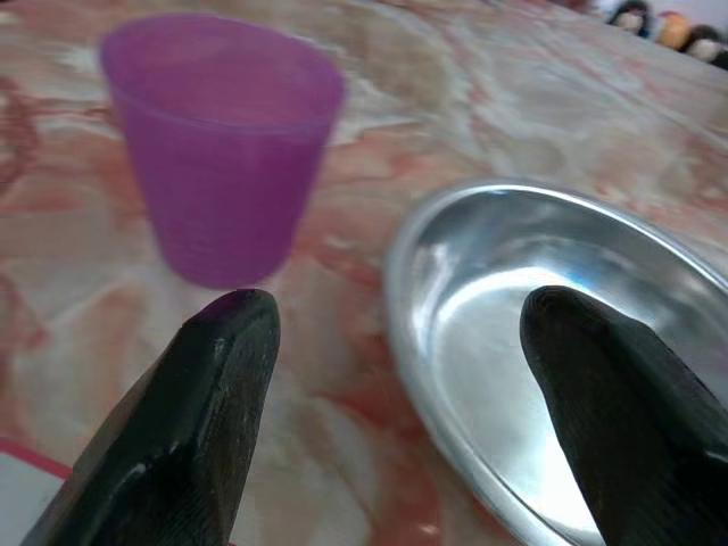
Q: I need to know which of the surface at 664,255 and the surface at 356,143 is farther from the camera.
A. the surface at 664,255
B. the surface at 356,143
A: B
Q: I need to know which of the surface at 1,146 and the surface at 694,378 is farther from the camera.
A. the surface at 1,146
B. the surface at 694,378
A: A
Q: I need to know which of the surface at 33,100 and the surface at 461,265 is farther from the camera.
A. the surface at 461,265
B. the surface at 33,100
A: B
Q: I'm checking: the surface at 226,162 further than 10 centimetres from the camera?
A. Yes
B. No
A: A
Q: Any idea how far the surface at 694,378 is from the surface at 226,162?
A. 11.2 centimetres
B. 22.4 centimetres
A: A
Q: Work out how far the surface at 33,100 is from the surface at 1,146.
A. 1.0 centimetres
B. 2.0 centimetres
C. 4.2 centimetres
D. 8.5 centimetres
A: C
